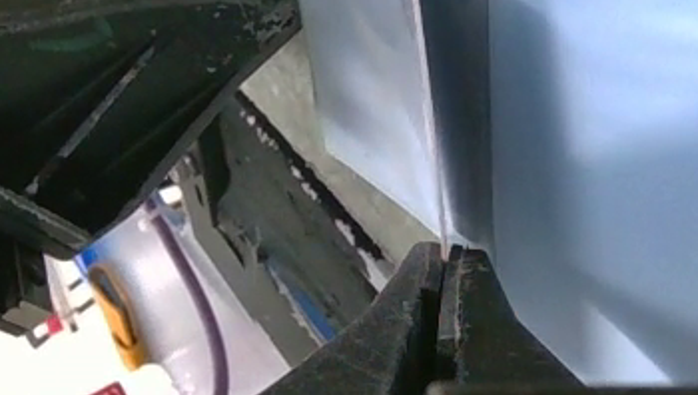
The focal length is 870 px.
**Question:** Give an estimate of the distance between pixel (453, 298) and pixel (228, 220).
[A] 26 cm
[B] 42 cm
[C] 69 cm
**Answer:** A

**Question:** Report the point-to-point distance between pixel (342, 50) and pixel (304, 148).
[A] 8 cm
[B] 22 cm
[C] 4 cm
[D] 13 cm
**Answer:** A

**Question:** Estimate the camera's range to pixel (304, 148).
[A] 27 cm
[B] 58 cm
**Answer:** A

